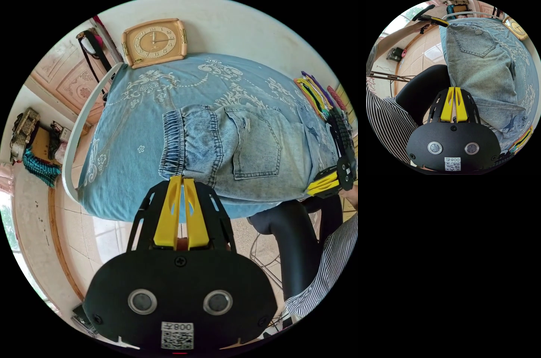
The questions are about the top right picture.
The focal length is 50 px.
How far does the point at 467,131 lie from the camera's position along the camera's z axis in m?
0.041

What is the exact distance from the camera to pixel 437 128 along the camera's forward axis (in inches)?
1.68

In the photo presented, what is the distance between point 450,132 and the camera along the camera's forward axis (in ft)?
0.133
